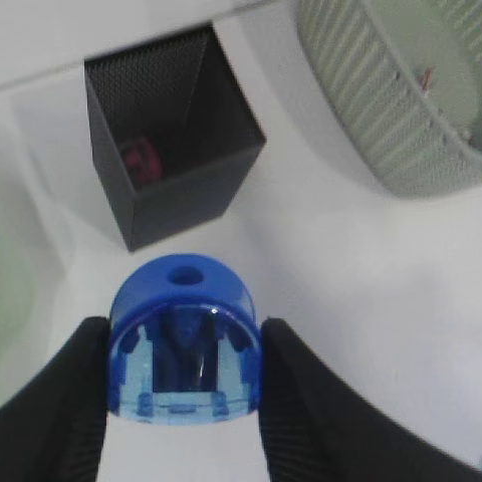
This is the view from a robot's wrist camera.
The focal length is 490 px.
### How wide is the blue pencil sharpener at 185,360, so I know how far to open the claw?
Close to 3 centimeters.

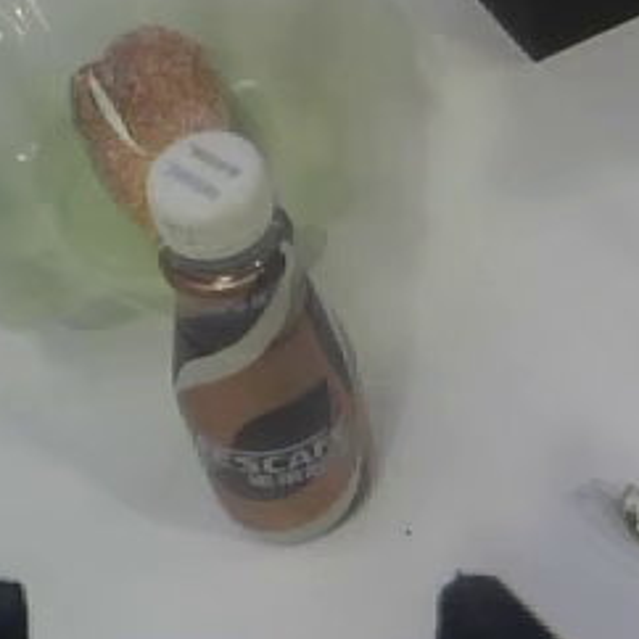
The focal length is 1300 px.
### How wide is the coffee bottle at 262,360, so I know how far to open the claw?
Close to 5 centimeters.

